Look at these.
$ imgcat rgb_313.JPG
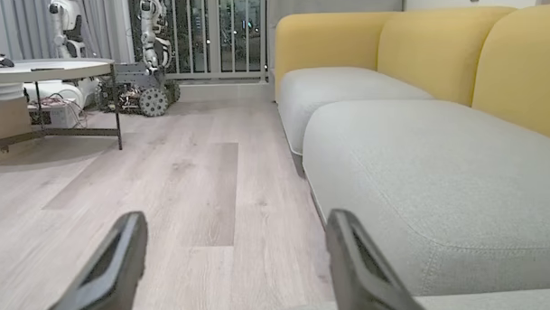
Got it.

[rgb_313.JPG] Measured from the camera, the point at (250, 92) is 13 feet away.
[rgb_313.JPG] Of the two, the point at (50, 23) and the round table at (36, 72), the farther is the point at (50, 23).
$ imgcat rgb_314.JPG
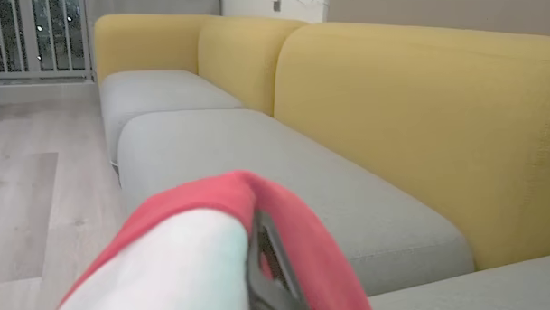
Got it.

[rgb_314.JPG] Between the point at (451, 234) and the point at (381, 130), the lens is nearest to the point at (451, 234).
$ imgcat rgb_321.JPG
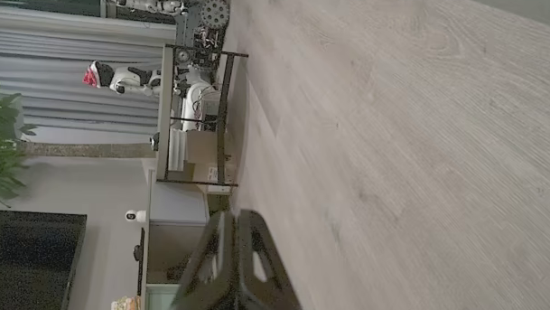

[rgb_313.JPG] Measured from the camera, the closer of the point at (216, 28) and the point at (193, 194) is the point at (193, 194).
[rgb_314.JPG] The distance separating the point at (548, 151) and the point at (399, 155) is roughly 1 foot.
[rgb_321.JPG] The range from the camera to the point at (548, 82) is 2 feet.
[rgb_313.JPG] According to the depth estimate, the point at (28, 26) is 11 feet from the camera.
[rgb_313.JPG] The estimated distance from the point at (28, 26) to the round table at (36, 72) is 6 feet.
